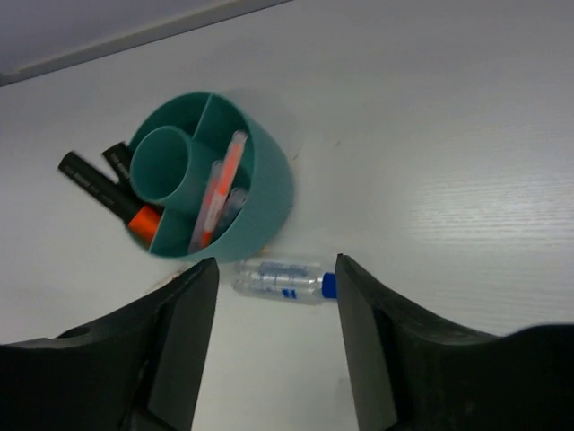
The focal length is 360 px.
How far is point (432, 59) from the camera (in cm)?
32.6
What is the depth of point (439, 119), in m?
0.314
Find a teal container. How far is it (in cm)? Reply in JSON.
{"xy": [206, 118], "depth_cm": 29.4}
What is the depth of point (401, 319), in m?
0.080
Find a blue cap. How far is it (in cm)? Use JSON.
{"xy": [327, 278], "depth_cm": 30.6}
